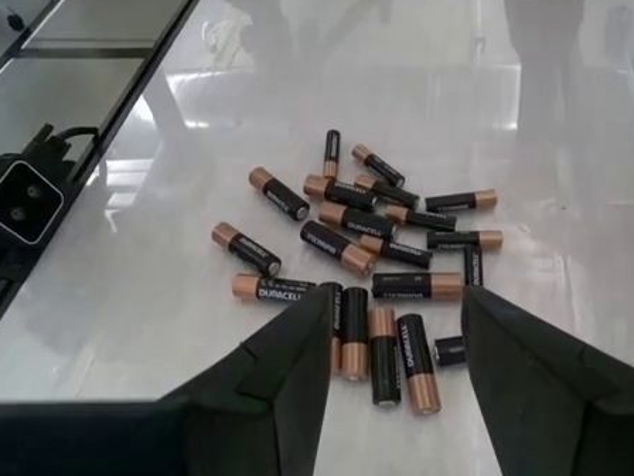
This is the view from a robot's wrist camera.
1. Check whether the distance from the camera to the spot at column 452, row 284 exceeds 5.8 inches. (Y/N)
Y.
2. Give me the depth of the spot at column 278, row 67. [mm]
395 millimeters.
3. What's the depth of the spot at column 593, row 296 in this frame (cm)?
23.2 centimeters.
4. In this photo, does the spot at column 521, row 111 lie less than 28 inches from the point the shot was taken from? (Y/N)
Y.
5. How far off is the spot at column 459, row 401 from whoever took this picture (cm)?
21.8 centimeters.
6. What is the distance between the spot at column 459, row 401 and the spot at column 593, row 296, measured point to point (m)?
0.093 meters.
